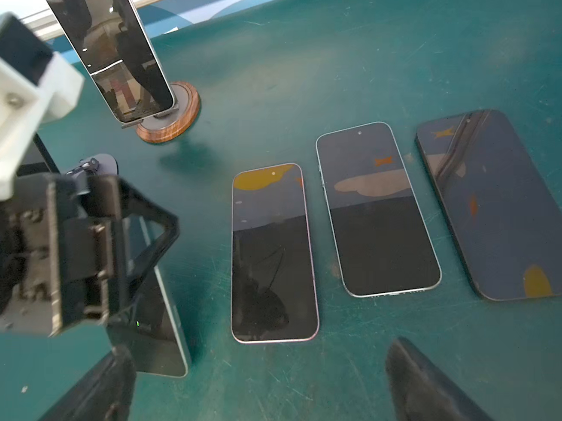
Question: If the robot grabbed at the view's centre and missed the wooden-based stand seen at (170, 123), on which side of the wooden-based stand seen at (170, 123) did that attempt land, right or left?
Answer: Right.

Question: With the camera's rightward direction counted as positive, is the sideways correction the gripper needs to line up with the phone positive or negative?
Answer: Negative.

